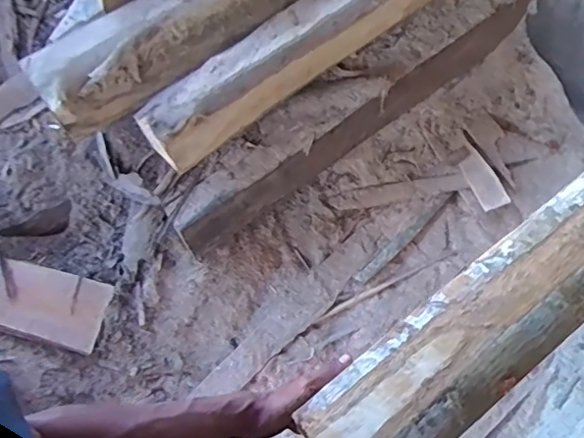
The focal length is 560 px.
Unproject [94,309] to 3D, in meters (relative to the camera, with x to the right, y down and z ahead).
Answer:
(-0.506, 0.234, 1.435)

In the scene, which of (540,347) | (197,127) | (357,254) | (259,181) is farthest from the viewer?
(357,254)

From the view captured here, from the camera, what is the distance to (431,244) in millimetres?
1660

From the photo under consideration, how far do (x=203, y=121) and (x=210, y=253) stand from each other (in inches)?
15.94

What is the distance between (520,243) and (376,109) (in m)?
0.97

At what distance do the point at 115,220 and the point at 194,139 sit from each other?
385 millimetres

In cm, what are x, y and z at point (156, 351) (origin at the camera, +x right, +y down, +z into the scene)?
(-36.2, 35.4, 148.5)

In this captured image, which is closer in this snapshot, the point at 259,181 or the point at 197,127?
the point at 197,127

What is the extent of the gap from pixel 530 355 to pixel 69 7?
60.04 inches

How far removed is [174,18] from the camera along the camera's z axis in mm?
1300

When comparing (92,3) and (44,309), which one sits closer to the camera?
(44,309)

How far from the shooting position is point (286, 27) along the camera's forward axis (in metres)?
1.34

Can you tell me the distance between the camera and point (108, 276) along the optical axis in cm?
152.0

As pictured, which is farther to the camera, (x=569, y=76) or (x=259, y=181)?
(x=569, y=76)

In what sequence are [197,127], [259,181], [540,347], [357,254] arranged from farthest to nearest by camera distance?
[357,254] > [259,181] > [197,127] > [540,347]

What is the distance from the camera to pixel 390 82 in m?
1.51

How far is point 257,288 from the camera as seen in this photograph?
160.0 centimetres

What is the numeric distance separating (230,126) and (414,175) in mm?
660

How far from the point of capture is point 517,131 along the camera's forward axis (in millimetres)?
1811

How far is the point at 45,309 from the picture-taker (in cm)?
141.1

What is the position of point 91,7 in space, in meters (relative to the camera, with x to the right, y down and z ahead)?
(-0.535, -0.564, 1.543)

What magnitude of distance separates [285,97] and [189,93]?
246 mm

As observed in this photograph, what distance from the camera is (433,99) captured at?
173.5cm
